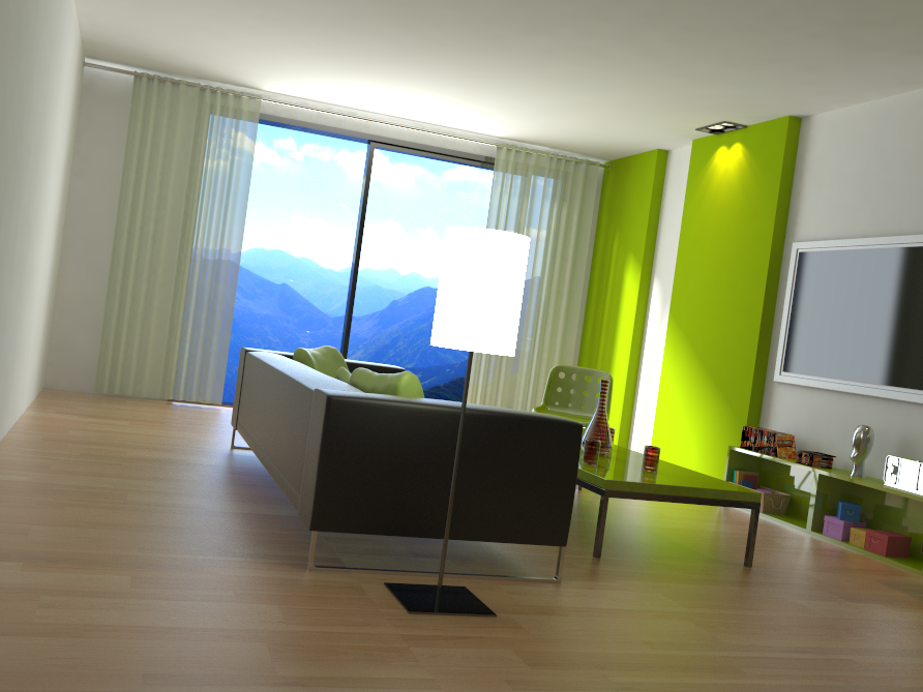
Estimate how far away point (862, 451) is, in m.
5.14
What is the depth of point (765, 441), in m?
5.81
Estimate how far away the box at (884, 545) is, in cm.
490.2
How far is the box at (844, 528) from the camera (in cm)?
519.9
